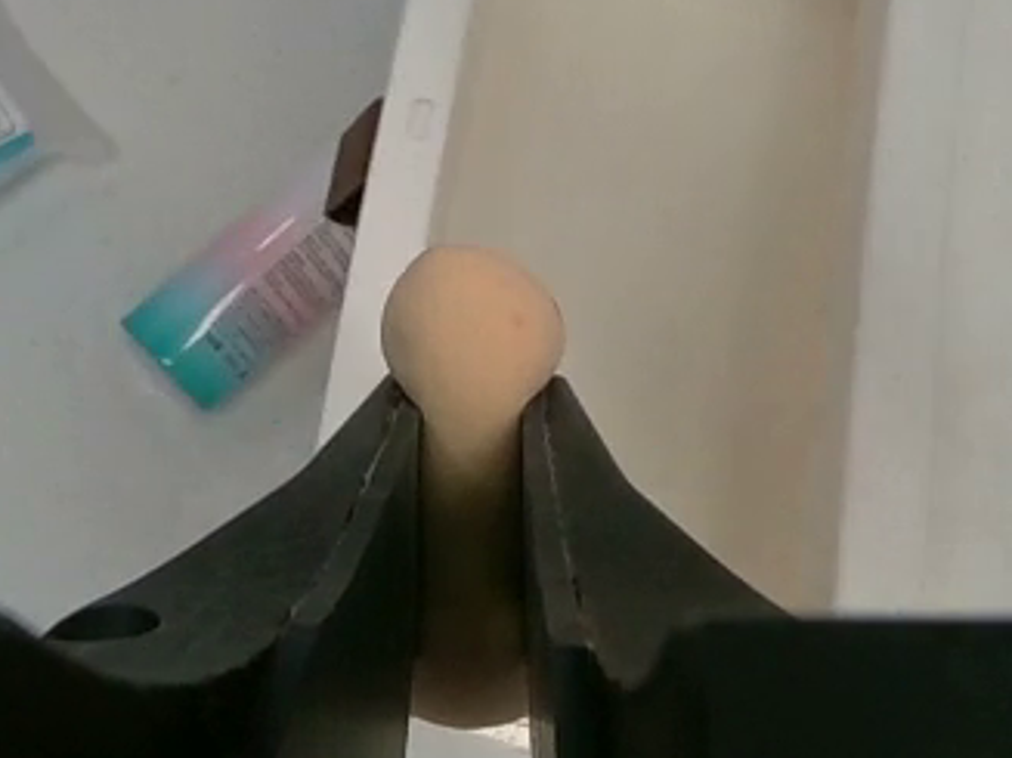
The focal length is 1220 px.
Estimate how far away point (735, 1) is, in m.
0.330
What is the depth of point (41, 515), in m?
0.427
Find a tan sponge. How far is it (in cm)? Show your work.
Location: (471, 332)
Opposite edges: (473, 249), (473, 728)
Span in pixels = 728 − 249 = 479 px
Real span ≈ 5.3 cm
Distance from the camera = focal length × real span ÷ span in pixels = 1220 × 5.3 ÷ 479 = 13.5 cm
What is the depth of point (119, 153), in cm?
46.7
